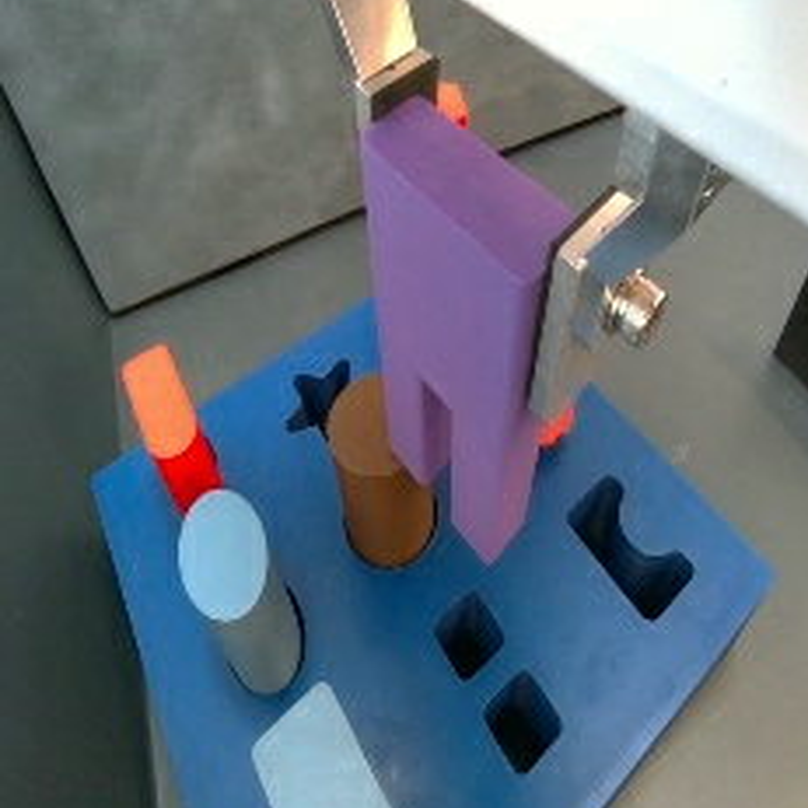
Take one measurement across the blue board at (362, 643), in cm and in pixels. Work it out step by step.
Physical size ≈ 22.8 cm
Opposite edges: (177, 763), (656, 454)
Size in pixels = √((656 − 177)² + (763 − 454)²) = 570 px
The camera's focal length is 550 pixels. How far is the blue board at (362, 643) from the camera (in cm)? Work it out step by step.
Distance = focal length × physical size / size in pixels = 550 × 22.8 / 570 = 22.0 cm
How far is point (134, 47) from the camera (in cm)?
39.9
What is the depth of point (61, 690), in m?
0.22
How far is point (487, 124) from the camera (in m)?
0.49
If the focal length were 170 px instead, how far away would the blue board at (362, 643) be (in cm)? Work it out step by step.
Distance = focal length × physical size / size in pixels = 170 × 22.8 / 570 = 6.8 cm
